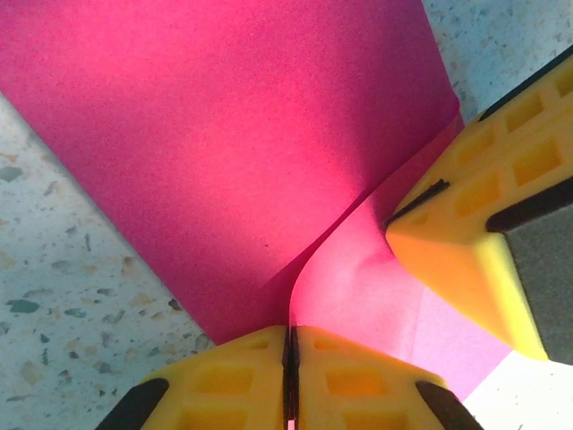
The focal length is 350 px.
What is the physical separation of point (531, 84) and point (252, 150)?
0.219 ft

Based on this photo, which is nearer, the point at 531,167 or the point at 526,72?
the point at 531,167

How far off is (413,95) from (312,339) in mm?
70

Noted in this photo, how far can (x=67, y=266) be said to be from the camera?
0.071 metres

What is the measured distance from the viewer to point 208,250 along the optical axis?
8.2cm

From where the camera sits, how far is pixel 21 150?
0.065 meters

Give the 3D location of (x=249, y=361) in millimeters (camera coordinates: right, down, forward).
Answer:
(-7, 29, 69)

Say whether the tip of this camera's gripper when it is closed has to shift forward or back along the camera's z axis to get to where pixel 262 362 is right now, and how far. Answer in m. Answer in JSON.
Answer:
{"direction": "back", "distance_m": 0.024}

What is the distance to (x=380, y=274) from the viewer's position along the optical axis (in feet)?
0.324

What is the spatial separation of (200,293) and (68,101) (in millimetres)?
49

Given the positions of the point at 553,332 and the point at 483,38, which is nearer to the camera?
the point at 553,332

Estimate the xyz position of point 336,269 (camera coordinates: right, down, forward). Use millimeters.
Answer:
(13, 15, 93)

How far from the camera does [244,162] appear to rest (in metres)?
0.081

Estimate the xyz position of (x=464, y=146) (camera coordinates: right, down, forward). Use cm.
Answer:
(4.5, -1.7, 8.7)

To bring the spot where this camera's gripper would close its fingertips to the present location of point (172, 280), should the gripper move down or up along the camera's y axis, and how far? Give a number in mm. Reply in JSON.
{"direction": "up", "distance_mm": 19}

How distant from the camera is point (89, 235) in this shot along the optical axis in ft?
0.235

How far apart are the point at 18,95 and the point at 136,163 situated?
2.3cm

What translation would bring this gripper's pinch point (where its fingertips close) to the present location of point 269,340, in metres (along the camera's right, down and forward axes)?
(-0.005, -0.006, -0.015)

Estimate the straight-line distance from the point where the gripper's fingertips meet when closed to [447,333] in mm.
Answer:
59

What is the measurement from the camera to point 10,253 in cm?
6.7

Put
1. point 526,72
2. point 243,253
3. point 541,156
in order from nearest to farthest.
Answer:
point 541,156, point 243,253, point 526,72

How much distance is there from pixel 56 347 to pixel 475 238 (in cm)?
8.6

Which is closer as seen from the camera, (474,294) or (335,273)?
(474,294)

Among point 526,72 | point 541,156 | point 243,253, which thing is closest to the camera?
point 541,156

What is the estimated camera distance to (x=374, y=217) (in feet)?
0.310

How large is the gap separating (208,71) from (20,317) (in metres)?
0.064

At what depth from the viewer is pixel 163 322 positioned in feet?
0.265
